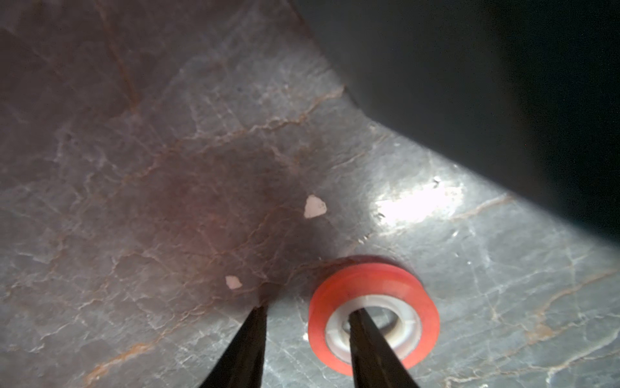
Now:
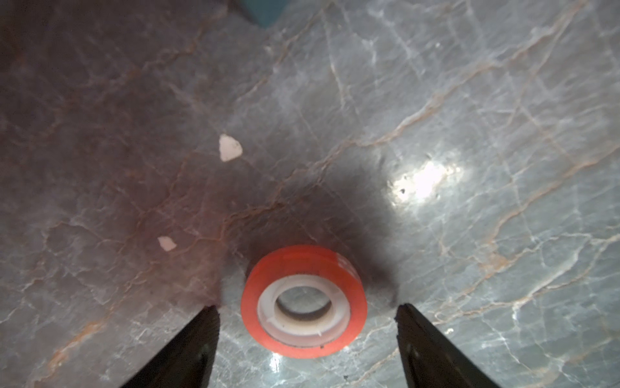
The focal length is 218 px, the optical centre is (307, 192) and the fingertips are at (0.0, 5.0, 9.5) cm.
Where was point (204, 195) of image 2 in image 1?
[280, 244]
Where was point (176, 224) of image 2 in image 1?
[246, 266]
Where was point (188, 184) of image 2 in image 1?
[267, 233]
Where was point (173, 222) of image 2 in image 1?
[243, 265]
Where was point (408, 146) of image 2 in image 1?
[482, 224]
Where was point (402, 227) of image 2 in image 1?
[460, 292]
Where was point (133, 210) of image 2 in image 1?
[207, 250]
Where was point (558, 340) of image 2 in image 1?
out of view
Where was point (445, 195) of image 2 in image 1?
[507, 269]
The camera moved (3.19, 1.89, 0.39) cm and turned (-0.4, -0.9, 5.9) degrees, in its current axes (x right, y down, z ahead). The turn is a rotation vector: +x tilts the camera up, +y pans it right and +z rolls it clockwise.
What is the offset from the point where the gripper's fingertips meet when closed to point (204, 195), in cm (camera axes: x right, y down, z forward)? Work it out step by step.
Match in image 1: (280, 244)
Lens distortion: small
With the camera's turn undone = (280, 244) rotated by (0.4, 0.9, -5.9) degrees = (289, 245)
Disparity in x = 289 - 204 = 85 px
Pixels from centre = 289 - 307 = -18 px
Depth = (focal length · move right - pixels from centre · move ahead) / disparity = (218 · 3.19 - (-18) · 0.39) / 85 = (695.42 - (-7.02)) / 85 = 702.44 / 85 = 8.3 cm
Right of the camera = (x - centre x) · depth / focal length = (204 - 307) · 8.3 / 218 = -3.9 cm
Down from the camera = (y - centre y) · depth / focal length = (195 - 192) · 8.3 / 218 = 0.1 cm
Offset = (right, down, depth) - fingertips = (-3.9, 0.1, 8.3) - (0.0, 5.0, 9.5) = (-3.9, -4.9, -1.2) cm
If I closed now, would that point be between the fingertips? no
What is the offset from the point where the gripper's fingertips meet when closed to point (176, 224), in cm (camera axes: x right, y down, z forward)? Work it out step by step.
Match in image 1: (246, 266)
Lens distortion: small
With the camera's turn undone = (246, 266) rotated by (0.4, 0.9, -5.9) degrees = (258, 270)
Disparity in x = 258 - 176 = 82 px
Pixels from centre = 258 - 307 = -49 px
Depth = (focal length · move right - pixels from centre · move ahead) / disparity = (218 · 3.19 - (-49) · 0.39) / 82 = (695.42 - (-19.11)) / 82 = 714.53 / 82 = 8.7 cm
Right of the camera = (x - centre x) · depth / focal length = (176 - 307) · 8.7 / 218 = -5.2 cm
Down from the camera = (y - centre y) · depth / focal length = (224 - 192) · 8.7 / 218 = 1.3 cm
Offset = (right, down, depth) - fingertips = (-5.2, 1.3, 8.7) - (0.0, 5.0, 9.5) = (-5.2, -3.7, -0.8) cm
If I closed now, would that point be between the fingertips? no
